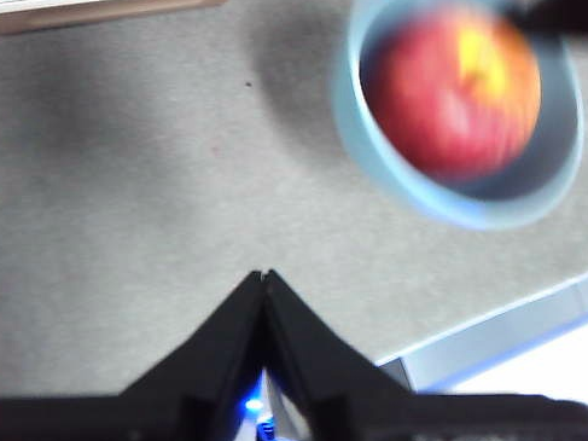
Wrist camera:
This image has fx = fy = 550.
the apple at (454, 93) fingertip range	188 millimeters
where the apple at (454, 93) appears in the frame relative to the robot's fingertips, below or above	above
